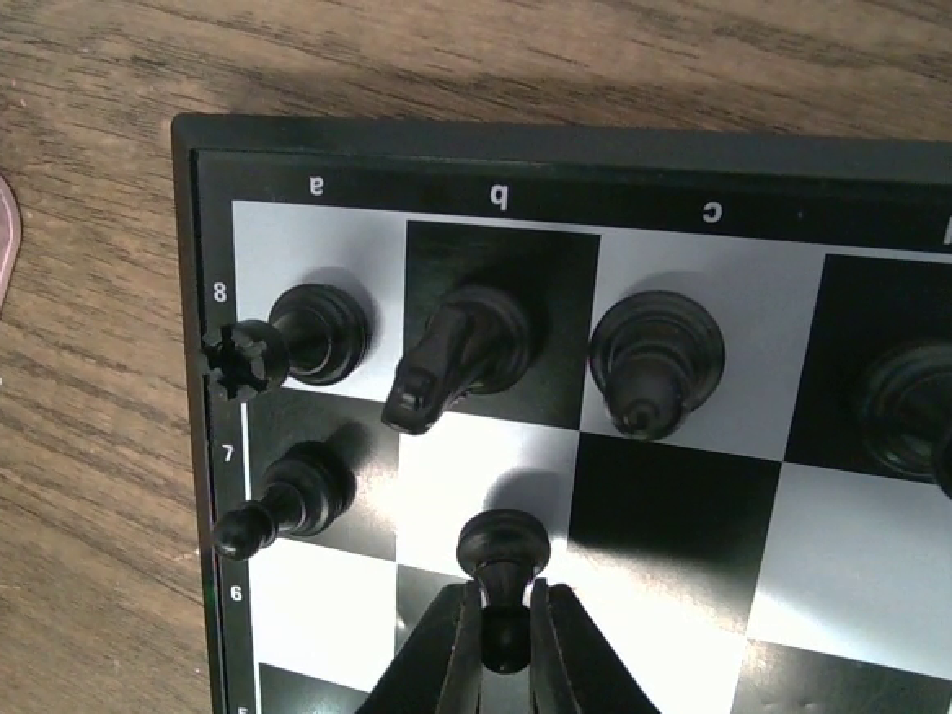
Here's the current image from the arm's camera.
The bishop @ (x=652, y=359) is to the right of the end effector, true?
yes
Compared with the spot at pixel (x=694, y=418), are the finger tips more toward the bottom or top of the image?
bottom
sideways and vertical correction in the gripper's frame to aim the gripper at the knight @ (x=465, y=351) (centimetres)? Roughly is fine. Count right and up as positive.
-1, 4
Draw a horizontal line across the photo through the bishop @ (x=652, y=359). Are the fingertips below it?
yes
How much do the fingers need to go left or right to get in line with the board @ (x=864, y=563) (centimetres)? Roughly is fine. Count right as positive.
6
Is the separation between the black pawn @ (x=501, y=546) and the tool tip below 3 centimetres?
yes
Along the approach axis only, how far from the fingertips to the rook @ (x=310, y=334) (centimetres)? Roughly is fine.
2
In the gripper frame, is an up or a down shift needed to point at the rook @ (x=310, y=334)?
up
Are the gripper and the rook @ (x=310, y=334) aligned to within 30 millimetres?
no
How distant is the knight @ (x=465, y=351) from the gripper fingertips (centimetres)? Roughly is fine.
4
